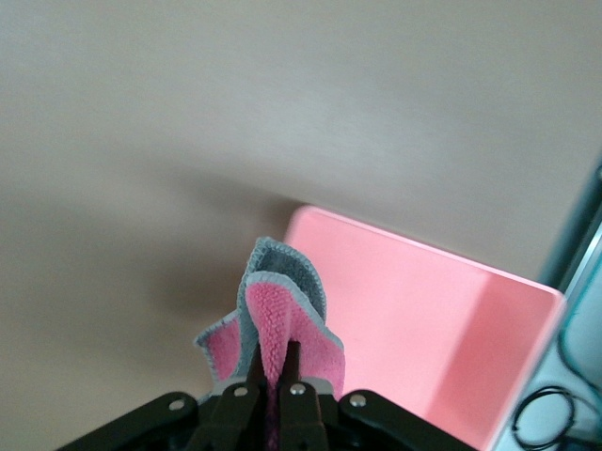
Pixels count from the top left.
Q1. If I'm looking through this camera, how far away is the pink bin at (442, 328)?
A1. 41.9 centimeters

